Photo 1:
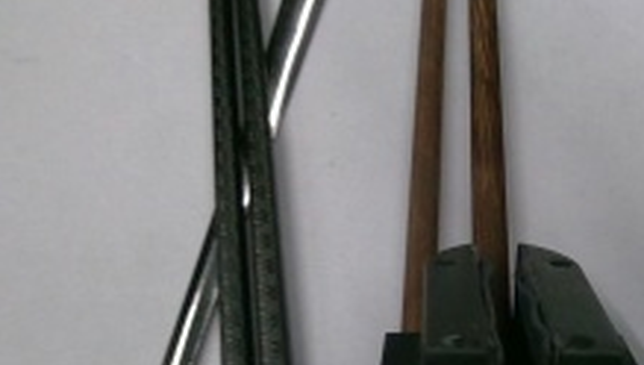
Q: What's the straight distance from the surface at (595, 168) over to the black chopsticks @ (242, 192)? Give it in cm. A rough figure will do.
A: 7
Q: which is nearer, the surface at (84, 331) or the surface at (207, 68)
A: surface at (84, 331)
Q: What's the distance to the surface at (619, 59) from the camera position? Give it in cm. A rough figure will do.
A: 12
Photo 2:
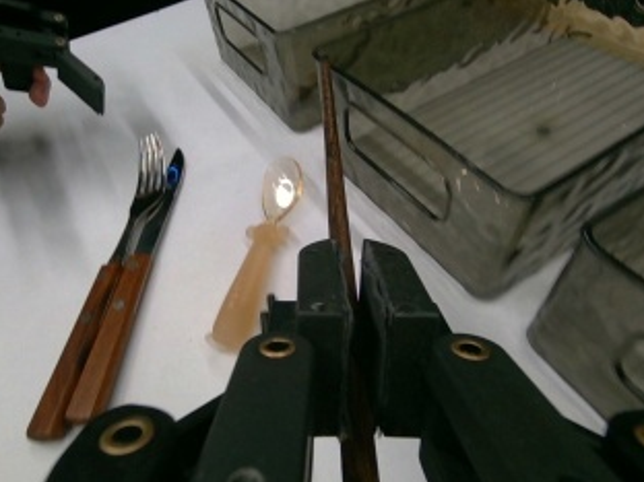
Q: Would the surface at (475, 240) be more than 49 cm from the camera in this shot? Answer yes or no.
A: No
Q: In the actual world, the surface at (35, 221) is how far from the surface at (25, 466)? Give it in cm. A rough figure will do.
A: 17
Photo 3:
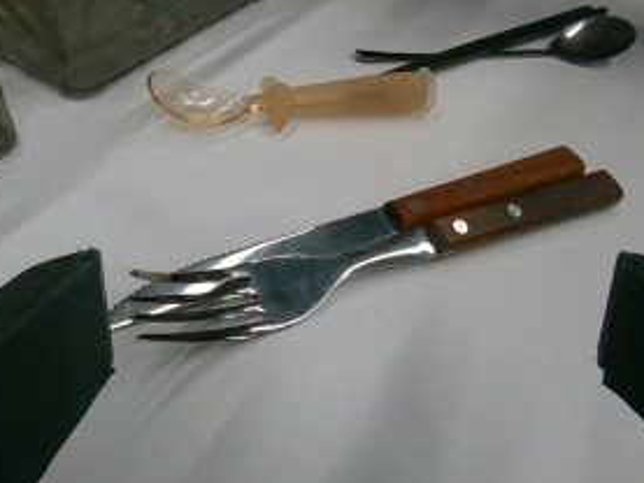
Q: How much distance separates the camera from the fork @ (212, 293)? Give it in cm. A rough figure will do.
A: 16
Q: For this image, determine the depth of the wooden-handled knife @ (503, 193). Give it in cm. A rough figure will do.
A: 20
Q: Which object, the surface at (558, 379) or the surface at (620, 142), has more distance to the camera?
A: surface at (620, 142)
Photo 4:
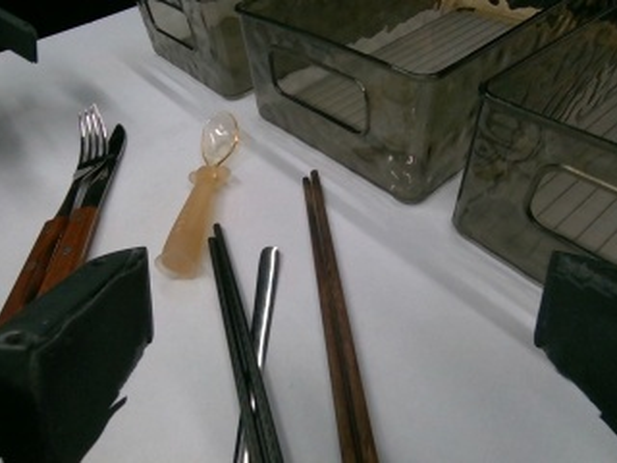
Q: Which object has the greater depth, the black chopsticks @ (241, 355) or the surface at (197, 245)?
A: surface at (197, 245)
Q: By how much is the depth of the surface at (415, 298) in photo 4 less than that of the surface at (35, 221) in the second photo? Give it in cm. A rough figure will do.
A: 11
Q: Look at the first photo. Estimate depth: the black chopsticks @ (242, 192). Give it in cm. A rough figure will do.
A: 12
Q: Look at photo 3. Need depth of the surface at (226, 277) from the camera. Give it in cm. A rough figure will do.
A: 16
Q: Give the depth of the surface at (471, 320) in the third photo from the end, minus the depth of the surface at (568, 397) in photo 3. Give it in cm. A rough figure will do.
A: 6
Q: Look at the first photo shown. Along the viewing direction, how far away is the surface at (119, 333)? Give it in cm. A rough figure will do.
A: 12
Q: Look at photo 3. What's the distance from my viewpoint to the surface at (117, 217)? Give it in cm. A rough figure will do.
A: 17
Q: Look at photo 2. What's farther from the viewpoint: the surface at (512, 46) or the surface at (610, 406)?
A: surface at (512, 46)
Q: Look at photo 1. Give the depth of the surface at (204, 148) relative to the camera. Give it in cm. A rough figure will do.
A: 13
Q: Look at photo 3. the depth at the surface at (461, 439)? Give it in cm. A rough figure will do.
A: 14
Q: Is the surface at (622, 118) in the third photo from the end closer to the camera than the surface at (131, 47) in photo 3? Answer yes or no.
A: No
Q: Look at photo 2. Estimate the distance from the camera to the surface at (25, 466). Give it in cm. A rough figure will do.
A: 20
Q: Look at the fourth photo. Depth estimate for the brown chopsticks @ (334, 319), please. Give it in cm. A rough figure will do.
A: 19
